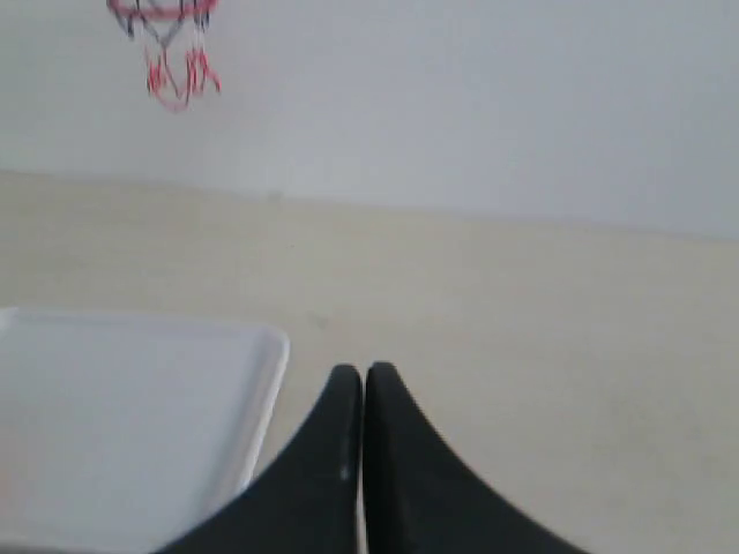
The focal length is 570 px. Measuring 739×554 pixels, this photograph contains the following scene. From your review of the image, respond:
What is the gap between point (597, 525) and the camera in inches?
12.91

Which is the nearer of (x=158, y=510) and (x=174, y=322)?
(x=158, y=510)

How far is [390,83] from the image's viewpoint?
62.0cm

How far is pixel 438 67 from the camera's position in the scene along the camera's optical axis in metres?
0.603

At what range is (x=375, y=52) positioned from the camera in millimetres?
607

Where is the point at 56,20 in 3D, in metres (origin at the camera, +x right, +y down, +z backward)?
(-0.356, -0.266, -0.656)

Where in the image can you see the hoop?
(168, 47)

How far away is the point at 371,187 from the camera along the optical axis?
682 millimetres

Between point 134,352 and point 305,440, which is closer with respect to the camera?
point 305,440

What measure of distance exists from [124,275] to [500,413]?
0.375 m

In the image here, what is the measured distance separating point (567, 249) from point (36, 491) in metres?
0.514

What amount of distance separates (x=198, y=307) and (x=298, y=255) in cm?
12.5

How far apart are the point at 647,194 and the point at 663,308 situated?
16.4cm

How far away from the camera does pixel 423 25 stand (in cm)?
58.6

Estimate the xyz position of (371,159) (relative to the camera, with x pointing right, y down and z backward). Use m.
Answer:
(0.004, -0.109, -0.666)

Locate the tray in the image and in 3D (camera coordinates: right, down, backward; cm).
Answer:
(268, 359), at (-7.8, 8.4, -44.7)

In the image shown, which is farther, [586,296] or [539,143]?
[539,143]

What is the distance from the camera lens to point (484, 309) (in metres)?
0.513

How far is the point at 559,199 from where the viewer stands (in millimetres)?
648
